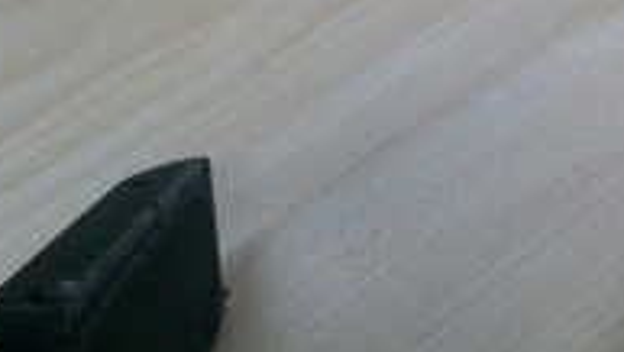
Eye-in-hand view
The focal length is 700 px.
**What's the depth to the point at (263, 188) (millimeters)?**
122 millimeters.

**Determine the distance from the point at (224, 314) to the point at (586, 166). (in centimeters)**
6.5 centimeters.

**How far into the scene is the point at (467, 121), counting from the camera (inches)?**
4.8 inches.

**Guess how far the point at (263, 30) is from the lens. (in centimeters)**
13.6 centimeters.

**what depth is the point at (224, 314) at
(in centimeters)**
11.4 centimeters.

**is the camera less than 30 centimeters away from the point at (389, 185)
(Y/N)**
Y.

